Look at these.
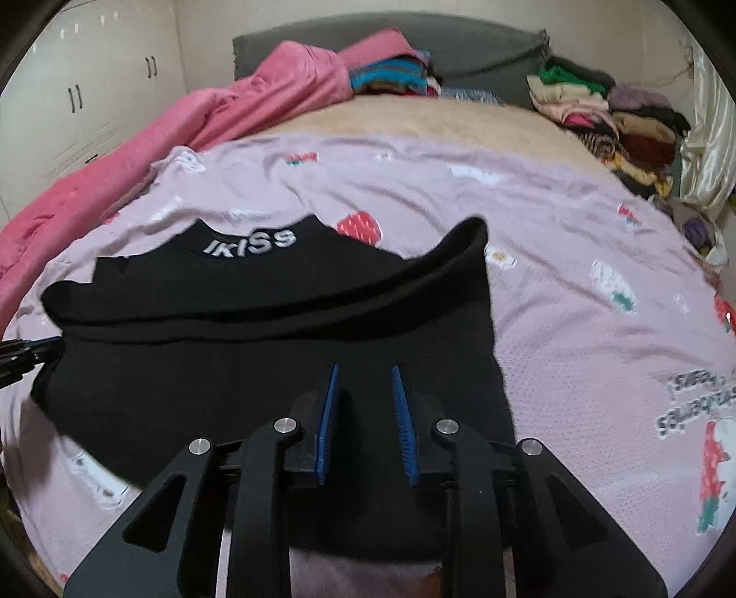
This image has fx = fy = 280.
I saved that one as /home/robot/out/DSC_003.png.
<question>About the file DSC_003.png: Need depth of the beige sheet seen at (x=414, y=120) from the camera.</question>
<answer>0.718m</answer>
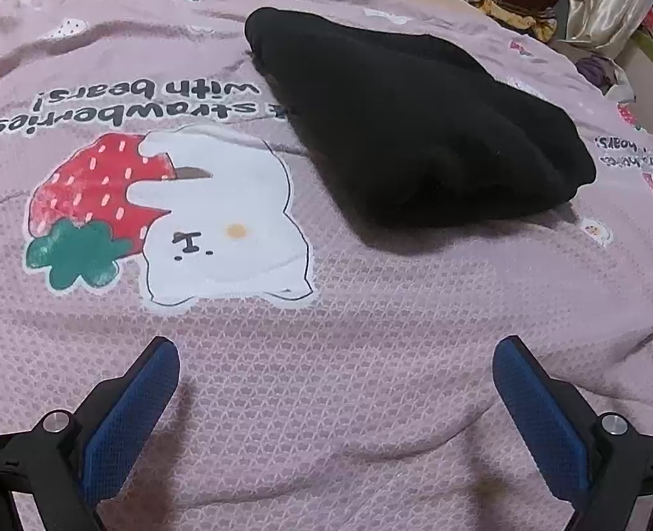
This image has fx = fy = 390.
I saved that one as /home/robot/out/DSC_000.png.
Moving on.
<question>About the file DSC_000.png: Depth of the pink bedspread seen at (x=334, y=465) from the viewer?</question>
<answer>0.121m</answer>
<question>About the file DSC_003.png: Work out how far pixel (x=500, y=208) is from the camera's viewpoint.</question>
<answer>0.300m</answer>
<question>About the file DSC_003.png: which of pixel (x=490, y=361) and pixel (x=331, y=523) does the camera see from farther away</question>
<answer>pixel (x=490, y=361)</answer>
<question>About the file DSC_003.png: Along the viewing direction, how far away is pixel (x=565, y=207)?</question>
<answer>0.312m</answer>
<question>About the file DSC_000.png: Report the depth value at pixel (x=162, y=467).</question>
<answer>0.105m</answer>
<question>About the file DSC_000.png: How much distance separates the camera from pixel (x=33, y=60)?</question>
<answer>0.239m</answer>
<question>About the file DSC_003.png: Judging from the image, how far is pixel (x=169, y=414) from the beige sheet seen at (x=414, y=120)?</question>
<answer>0.893m</answer>
